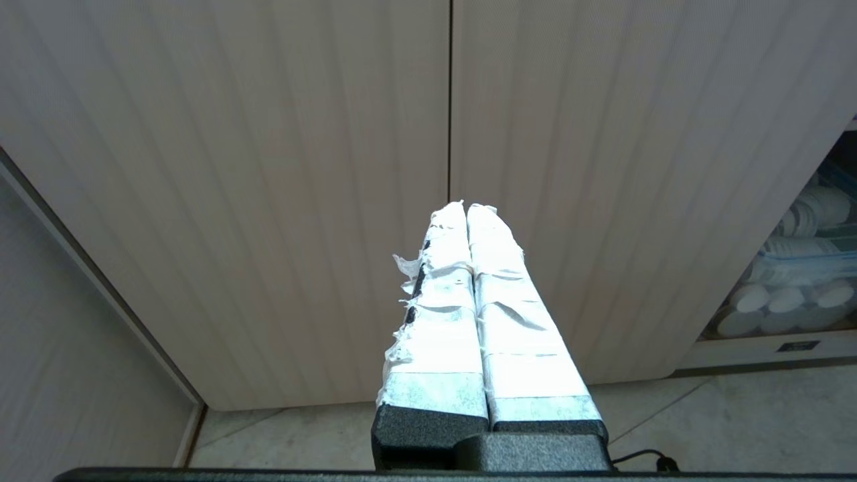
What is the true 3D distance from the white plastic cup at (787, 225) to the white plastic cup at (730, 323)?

8 inches

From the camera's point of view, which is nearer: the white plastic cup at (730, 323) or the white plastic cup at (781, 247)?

The white plastic cup at (781, 247)

